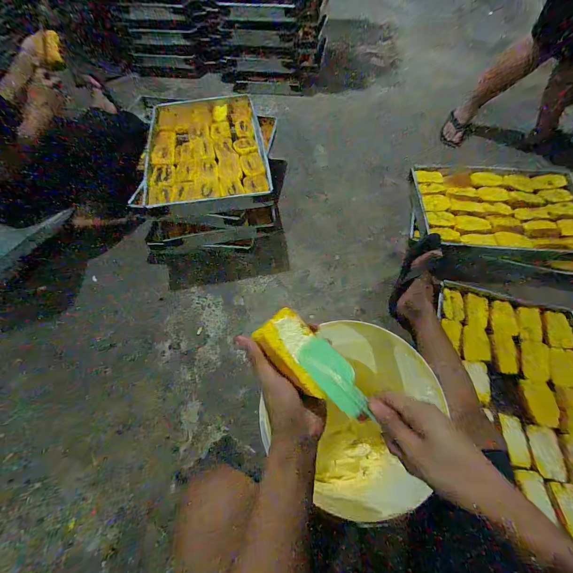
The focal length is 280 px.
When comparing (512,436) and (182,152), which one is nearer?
(512,436)

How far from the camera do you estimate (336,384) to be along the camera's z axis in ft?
1.067

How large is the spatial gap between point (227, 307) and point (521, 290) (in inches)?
39.05

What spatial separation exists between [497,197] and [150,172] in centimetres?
133.5

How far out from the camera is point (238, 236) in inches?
39.85

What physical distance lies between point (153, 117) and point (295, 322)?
1239mm

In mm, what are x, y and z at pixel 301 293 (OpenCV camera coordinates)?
(55, 25, 1047)

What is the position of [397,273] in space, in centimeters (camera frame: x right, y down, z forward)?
(39.3, -4.7, 99.0)

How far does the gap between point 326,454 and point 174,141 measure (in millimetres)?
1191

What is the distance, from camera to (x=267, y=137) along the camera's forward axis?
1.264 m

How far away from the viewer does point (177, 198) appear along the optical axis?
938 millimetres

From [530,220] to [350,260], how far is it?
0.667 m

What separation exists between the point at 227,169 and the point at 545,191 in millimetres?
1280

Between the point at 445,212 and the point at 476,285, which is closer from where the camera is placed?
the point at 476,285

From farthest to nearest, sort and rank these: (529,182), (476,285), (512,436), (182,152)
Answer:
(529,182) > (182,152) > (476,285) > (512,436)

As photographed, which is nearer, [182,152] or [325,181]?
[182,152]

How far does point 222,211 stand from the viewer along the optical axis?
972mm

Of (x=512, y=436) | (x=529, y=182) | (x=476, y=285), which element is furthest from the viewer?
(x=529, y=182)

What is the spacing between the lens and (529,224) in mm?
1011

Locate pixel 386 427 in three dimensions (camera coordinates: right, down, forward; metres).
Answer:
(0.108, 0.152, 0.302)

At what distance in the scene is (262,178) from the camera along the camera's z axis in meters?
0.971

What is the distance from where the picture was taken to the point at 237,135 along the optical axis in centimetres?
112.0

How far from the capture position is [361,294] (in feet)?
3.383
